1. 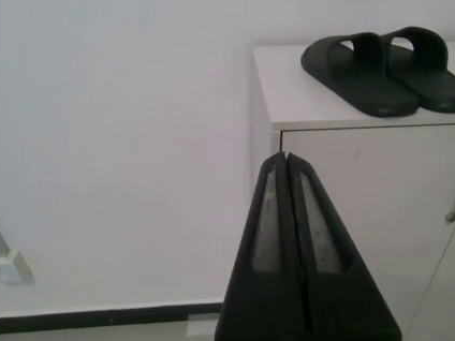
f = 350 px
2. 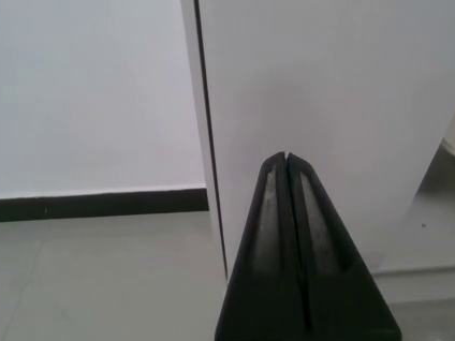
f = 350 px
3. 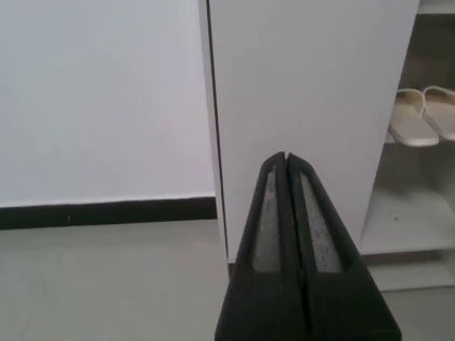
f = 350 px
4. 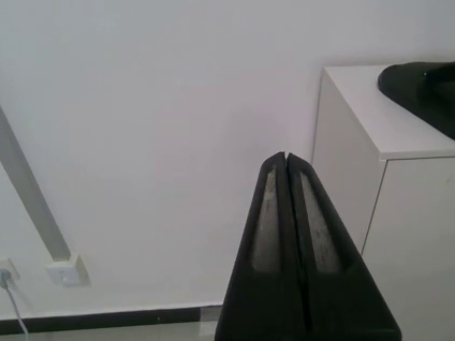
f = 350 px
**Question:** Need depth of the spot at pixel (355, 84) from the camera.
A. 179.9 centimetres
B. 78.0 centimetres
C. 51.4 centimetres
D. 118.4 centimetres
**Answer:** C. 51.4 centimetres

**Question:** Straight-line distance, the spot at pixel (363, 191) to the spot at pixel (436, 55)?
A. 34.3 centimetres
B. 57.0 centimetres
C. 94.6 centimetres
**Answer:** A. 34.3 centimetres

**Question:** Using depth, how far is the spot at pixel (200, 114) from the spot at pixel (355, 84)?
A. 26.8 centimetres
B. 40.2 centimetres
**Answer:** A. 26.8 centimetres

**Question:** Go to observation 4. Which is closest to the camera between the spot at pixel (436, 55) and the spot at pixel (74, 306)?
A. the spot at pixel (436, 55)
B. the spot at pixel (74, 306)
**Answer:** A. the spot at pixel (436, 55)

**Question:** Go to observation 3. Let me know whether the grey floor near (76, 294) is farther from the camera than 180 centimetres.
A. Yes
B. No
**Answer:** B. No

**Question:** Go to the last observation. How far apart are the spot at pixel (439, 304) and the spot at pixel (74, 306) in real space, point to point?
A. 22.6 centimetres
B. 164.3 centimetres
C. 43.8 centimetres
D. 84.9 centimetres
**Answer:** D. 84.9 centimetres

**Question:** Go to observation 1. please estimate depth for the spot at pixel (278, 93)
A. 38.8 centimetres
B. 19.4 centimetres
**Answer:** A. 38.8 centimetres

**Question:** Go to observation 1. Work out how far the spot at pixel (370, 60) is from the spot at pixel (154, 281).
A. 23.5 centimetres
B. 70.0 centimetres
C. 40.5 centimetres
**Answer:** B. 70.0 centimetres

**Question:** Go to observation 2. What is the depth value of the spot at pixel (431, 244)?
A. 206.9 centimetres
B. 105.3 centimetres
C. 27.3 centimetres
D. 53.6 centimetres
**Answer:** D. 53.6 centimetres

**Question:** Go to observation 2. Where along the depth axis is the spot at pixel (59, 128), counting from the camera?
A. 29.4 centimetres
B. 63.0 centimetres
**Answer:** B. 63.0 centimetres

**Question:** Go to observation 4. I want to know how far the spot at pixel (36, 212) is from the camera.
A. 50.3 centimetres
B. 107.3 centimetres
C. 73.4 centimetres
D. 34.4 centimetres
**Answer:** C. 73.4 centimetres

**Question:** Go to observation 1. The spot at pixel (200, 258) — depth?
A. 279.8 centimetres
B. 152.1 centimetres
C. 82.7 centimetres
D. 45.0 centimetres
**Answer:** C. 82.7 centimetres

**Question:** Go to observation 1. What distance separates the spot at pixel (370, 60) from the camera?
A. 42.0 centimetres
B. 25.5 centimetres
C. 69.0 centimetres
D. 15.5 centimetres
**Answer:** A. 42.0 centimetres

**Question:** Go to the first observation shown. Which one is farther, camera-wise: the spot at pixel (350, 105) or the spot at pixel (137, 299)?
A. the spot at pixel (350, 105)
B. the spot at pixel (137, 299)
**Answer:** B. the spot at pixel (137, 299)

